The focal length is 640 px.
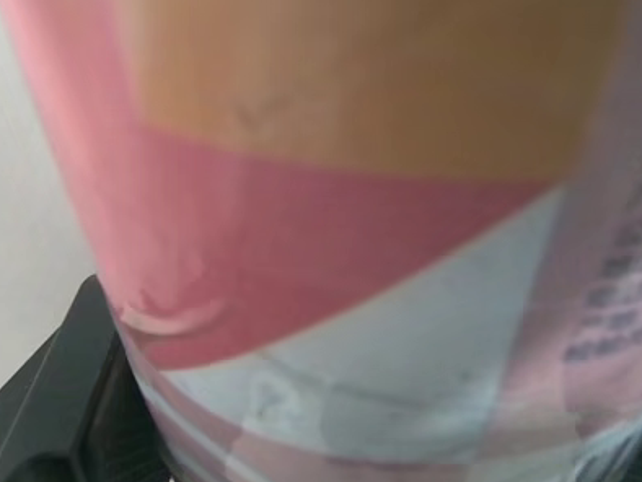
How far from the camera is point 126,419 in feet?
0.212

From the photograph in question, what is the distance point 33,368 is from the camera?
0.067m

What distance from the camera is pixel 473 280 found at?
0.051 m

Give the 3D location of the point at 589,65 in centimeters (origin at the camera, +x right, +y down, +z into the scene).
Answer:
(1.8, -1.2, 4.3)

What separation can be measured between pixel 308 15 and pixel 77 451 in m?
0.044

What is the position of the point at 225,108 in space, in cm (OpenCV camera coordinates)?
(-0.7, -1.0, 4.6)

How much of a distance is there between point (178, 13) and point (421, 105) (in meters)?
0.018

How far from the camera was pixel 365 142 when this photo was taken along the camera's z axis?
0.045m

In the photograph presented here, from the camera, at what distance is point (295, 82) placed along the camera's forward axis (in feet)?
0.143

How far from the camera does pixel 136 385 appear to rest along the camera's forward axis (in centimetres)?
6.7

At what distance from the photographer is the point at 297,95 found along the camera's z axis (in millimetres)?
44

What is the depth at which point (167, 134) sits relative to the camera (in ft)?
0.162

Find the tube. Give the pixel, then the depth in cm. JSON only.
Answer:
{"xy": [364, 166], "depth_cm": 4.6}
